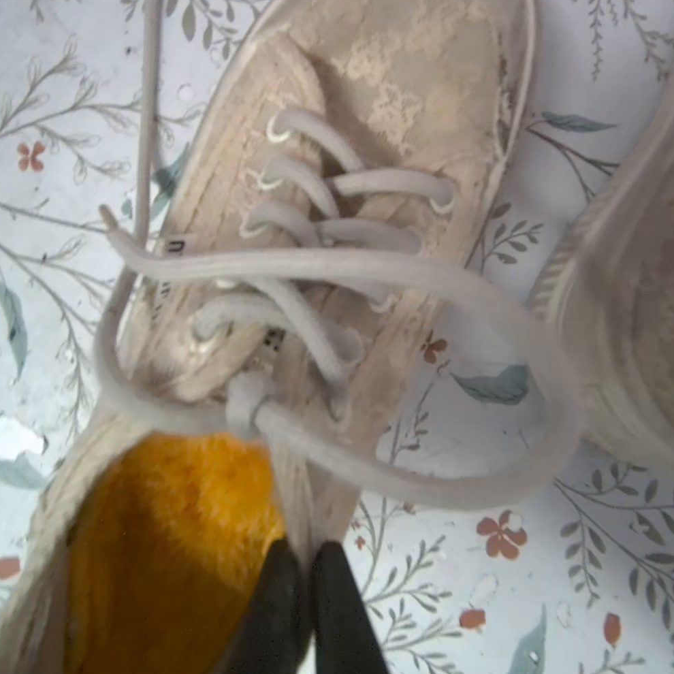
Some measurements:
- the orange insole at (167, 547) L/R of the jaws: Left
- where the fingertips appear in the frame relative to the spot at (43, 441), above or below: Below
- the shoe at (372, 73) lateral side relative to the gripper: Right
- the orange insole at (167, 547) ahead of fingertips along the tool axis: 0.010 meters
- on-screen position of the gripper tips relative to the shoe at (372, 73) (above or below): Below
